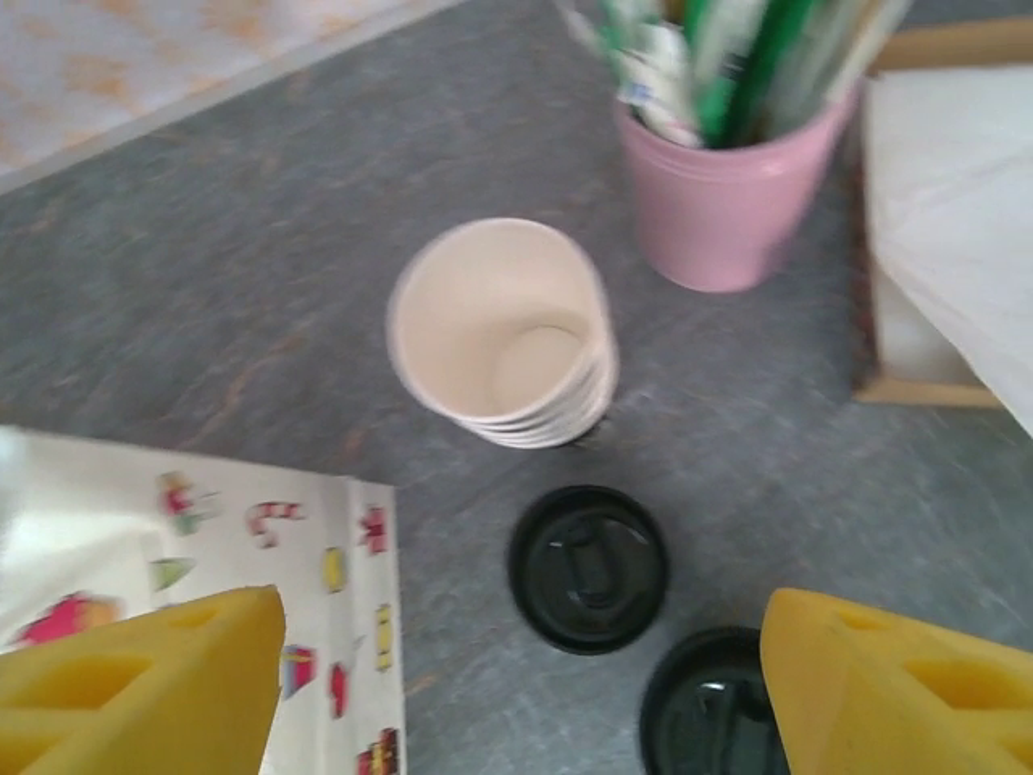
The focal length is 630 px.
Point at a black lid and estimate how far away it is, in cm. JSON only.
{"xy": [586, 548], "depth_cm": 33.1}
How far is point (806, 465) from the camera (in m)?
0.381
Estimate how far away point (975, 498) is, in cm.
35.6
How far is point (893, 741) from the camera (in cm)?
6.3
